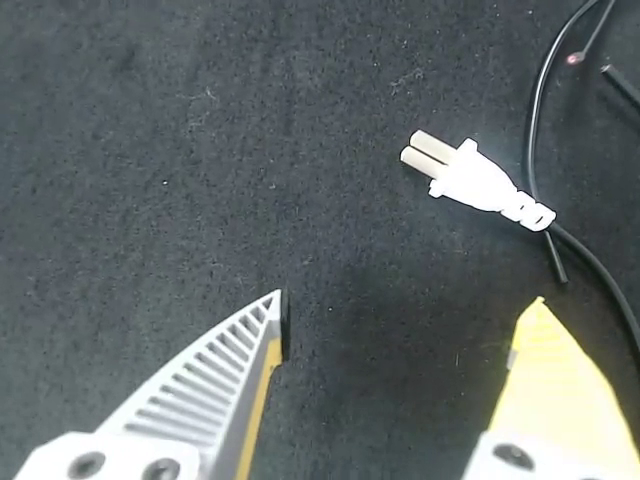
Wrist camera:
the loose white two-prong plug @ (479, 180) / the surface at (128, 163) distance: 124 millimeters
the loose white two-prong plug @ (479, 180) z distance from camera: 149 millimeters
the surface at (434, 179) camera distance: 160 millimeters
